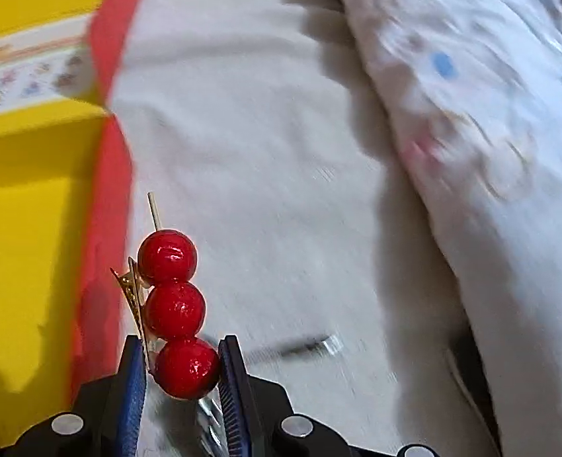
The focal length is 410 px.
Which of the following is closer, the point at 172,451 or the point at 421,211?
the point at 172,451

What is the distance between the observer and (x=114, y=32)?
26.5 cm

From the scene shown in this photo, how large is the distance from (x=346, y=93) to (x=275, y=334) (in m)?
0.192

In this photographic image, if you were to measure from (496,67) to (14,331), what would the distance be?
36.2 cm

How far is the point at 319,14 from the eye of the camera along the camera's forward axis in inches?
13.41

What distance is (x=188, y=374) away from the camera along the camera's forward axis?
104 millimetres

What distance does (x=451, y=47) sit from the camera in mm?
255

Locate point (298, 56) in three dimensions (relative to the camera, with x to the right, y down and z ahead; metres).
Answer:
(0.020, -0.144, 0.326)

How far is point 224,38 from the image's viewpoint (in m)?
0.324

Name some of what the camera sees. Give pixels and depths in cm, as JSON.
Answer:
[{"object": "rumpled white quilt", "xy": [484, 54], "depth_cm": 25.0}]

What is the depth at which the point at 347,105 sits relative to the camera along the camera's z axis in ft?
0.986

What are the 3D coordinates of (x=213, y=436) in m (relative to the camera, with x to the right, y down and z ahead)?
(-0.029, 0.101, 0.179)

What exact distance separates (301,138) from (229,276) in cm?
11.2

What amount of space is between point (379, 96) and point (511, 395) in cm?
22.7

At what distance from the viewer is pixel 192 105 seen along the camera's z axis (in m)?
0.296

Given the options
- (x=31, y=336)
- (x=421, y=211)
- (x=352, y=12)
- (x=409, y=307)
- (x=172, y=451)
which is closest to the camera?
(x=172, y=451)

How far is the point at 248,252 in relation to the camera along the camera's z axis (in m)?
0.245

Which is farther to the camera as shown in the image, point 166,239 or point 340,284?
point 340,284
